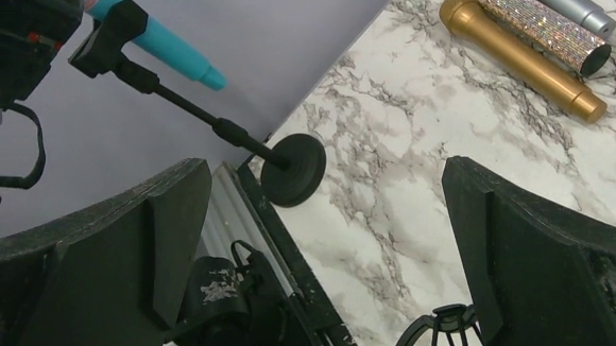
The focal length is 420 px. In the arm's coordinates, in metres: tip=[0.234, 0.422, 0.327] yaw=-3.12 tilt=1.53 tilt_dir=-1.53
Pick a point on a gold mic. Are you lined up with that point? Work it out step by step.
Gold mic: at (463, 16)
Where the gripper would land if lowered vertically: (531, 316)
Gap right in the image ≈ 0.023 m, ignoring height (the point only appears left of the landing spot because of the viewpoint)
Gap up in the image ≈ 0.321 m
Image right, in the arm's axes = (cos(yaw), sin(yaw)) = (cos(-3.12), sin(-3.12)) = (-1.000, -0.022)
Image up, in the arm's axes = (-sin(yaw), cos(yaw)) = (0.022, -1.000)
Move = gap right × image right + gap up × image up = 0.023 × (-1.000, -0.022) + 0.321 × (0.022, -1.000) = (-0.016, -0.322) m
Target = tip + move = (0.234, 0.422) + (-0.016, -0.322) = (0.218, 0.100) m
Distance to move = √((-0.016)² + (-0.322)²) = 0.322 m
Lined up (within 0.02 m)? 0.322 ≥ 0.02, so no
